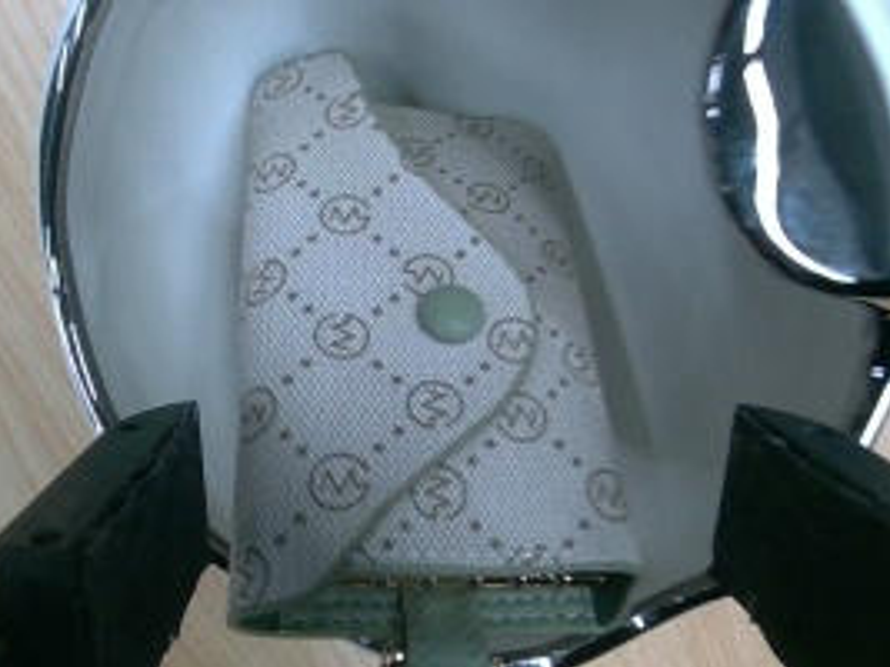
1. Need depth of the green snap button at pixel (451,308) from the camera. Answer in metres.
About 0.115 metres.
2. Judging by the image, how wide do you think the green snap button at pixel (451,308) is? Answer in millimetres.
About 11 millimetres.
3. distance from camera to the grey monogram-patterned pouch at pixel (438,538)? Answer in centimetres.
About 10.5 centimetres.
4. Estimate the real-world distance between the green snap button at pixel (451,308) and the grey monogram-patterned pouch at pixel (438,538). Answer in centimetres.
About 3.6 centimetres.
